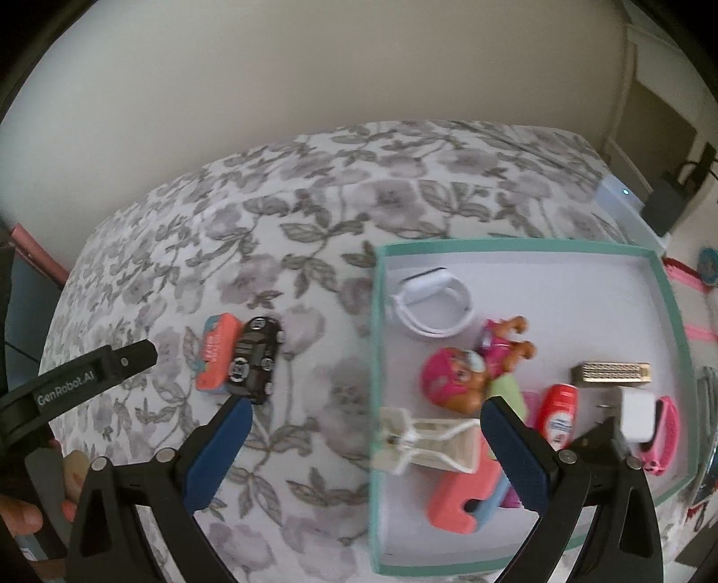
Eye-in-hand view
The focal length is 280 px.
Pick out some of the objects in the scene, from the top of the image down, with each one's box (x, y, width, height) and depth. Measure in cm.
white cable: [392, 268, 82, 70], 18.0 cm
black toy car: [227, 317, 57, 88], 19.1 cm
red toy can: [535, 384, 43, 67], 13.4 cm
red plastic toy: [427, 435, 75, 99], 12.7 cm

